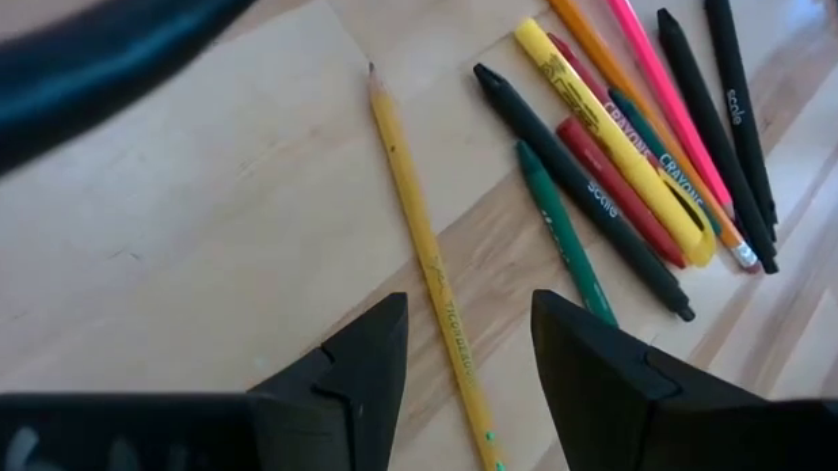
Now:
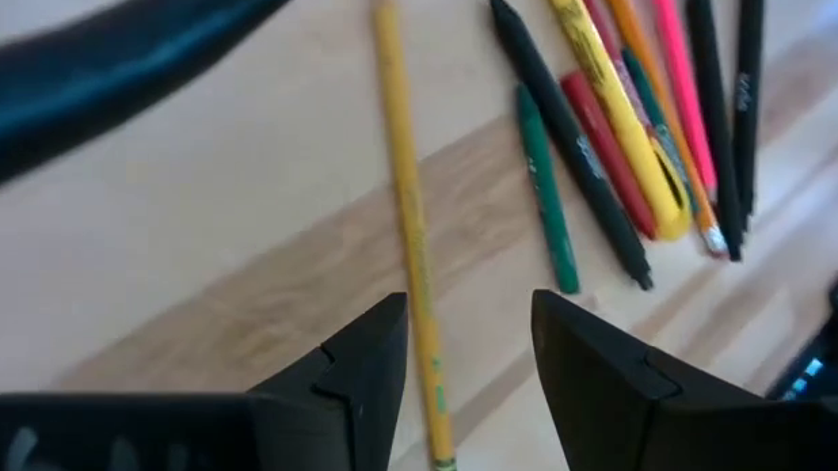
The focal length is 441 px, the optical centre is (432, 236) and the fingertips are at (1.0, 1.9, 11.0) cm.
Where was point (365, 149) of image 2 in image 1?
[383, 232]
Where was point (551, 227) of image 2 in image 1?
[577, 273]
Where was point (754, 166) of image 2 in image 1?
[765, 176]
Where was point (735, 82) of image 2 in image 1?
[725, 100]
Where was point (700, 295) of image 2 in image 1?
[744, 315]
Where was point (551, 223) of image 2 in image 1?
[576, 269]
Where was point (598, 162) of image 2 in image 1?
[611, 201]
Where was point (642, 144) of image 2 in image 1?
[648, 175]
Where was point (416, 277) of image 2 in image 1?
[454, 349]
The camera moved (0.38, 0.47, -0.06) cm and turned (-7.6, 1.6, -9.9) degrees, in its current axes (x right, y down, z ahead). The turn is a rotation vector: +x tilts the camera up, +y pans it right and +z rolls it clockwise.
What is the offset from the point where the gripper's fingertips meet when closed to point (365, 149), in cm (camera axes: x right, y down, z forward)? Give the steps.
Same point in image 1: (383, 232)
Lens distortion: small
With the camera's turn undone = (383, 232) rotated by (7.6, -1.6, 9.9) degrees = (376, 164)
Shift in y = 164 - 149 = 15 px
Pixels from centre = 164 - 236 = -72 px
Depth = (focal length × move down - pixels from centre × move ahead) / shift = (441 × 0.47 - (-72) × (-0.06)) / 15 = (207.27 - 4.32) / 15 = 202.95 / 15 = 13.5 cm
Right of the camera = (x - centre x) × depth / focal length = (365 - 432) × 13.5 / 441 = -2.1 cm
Down from the camera = (y - centre y) × depth / focal length = (149 - 236) × 13.5 / 441 = -2.7 cm
From the fingertips = (right, down, depth) - fingertips = (-2.1, -2.7, 13.5) - (1.0, 1.9, 11.0) = (-3.1, -4.6, 2.5) cm
Between the fingers? no
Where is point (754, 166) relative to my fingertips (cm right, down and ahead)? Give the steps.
Same point in image 1: (765, 176)
Lens distortion: small
With the camera's turn undone = (765, 176) rotated by (7.6, -1.6, 9.9) degrees = (762, 175)
Shift in y = 175 - 166 = 9 px, too small to triangulate
Estimated depth ≈ 23.0 cm
Right of the camera ≈ 17.0 cm
Down from the camera ≈ -3.7 cm
From the fingertips = (right, down, depth) - fingertips = (17.0, -3.7, 23.0) - (1.0, 1.9, 11.0) = (16.0, -5.6, 12.0) cm
Between the fingers? no
